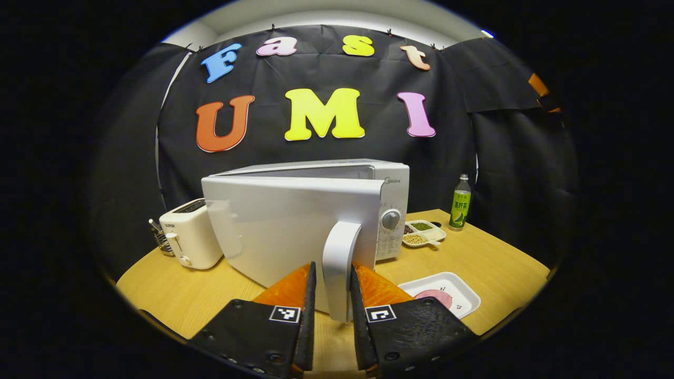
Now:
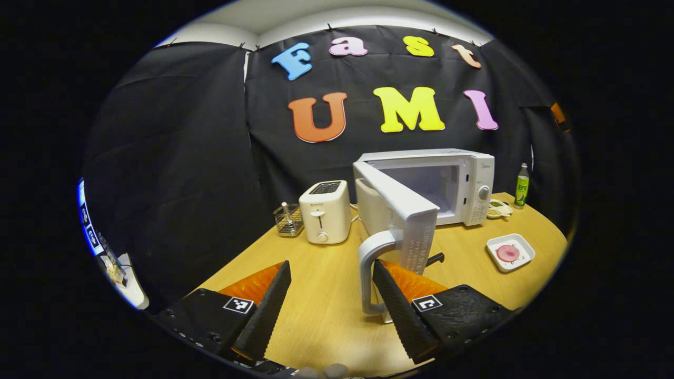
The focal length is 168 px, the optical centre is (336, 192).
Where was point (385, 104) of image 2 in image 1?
[295, 108]
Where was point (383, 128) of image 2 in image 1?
[287, 136]
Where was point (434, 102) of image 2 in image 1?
[356, 105]
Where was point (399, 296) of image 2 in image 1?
on the gripper
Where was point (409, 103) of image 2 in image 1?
[324, 106]
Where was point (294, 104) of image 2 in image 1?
[201, 109]
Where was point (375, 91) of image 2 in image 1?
[287, 94]
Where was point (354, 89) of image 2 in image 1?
[265, 92]
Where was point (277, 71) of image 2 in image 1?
[201, 74]
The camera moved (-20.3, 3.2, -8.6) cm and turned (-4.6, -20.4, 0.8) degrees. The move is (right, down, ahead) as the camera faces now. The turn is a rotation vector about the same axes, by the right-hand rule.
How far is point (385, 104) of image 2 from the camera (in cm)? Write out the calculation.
In image 1: (295, 108)
Lens distortion: too large to triangulate
Estimated depth: about 69.5 cm
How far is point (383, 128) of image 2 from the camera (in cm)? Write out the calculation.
In image 1: (287, 136)
Lens distortion: too large to triangulate
Estimated depth: about 72.7 cm
